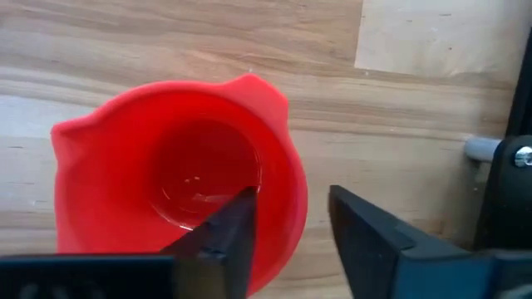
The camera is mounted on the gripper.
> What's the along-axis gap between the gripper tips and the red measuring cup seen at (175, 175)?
1.5 cm.
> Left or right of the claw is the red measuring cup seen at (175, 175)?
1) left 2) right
1)
